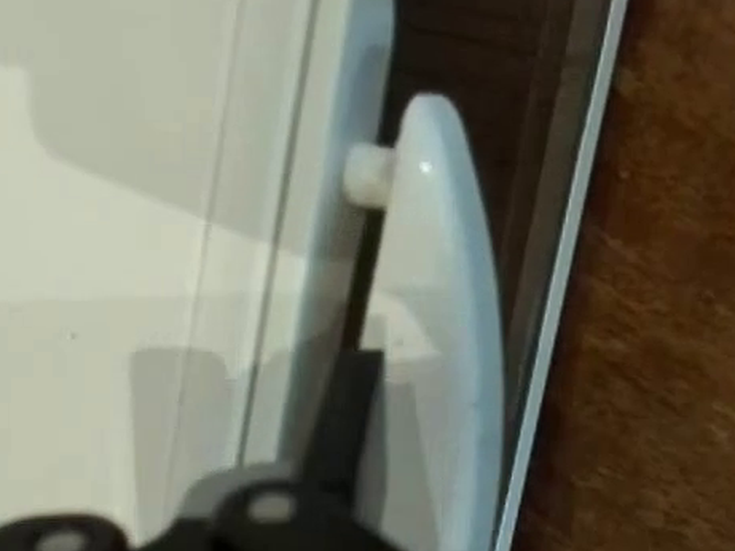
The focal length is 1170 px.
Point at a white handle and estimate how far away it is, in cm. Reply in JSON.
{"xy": [436, 324], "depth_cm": 17.8}
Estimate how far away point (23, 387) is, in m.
0.193
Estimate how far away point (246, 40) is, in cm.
17.1
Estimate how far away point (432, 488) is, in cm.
18.0
